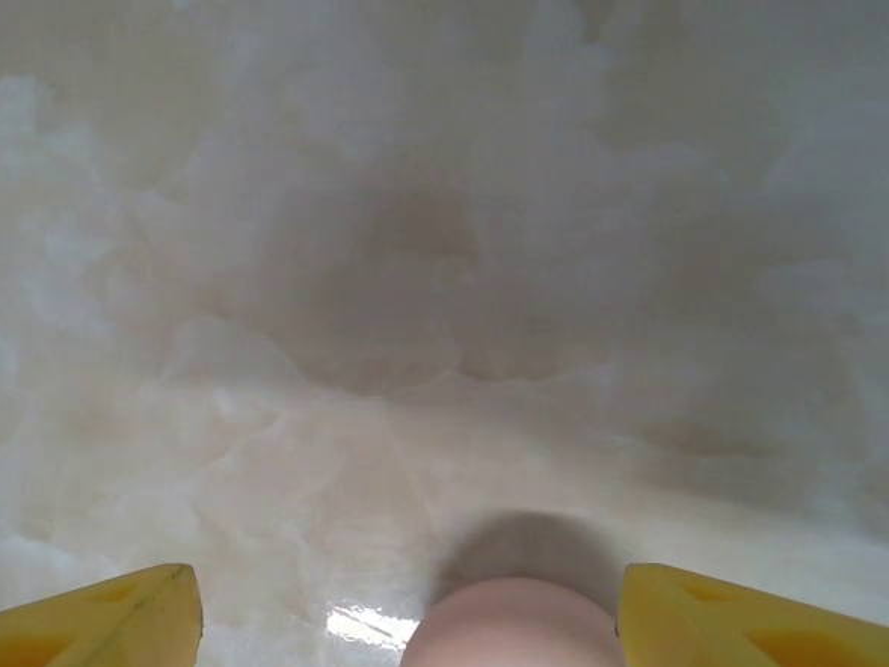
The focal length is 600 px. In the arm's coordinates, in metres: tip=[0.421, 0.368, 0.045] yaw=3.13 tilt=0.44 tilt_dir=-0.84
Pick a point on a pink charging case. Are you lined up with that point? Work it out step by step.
Pink charging case: pixel (519, 657)
Where the gripper would land: (455, 517)
Error right in the image ≈ 0.016 m
Error up in the image ≈ -0.018 m
Image right, in the arm's axes = (cos(yaw), sin(yaw)) = (cos(3.13), sin(3.13)) = (-1.000, 0.012)
Image up, in the arm's axes = (-sin(yaw), cos(yaw)) = (-0.012, -1.000)
Move = error right * image right + error up * image up = 0.016 * (-1.000, 0.012) + (-0.018) * (-0.012, -1.000) = (-0.016, 0.018) m
Goal = tip + move = (0.421, 0.368) + (-0.016, 0.018) = (0.405, 0.386) m
Distance to move = sqrt((-0.016)^2 + 0.018^2) = 0.024 m
Lined up (within 0.02 m)? 0.024 >= 0.02, so no
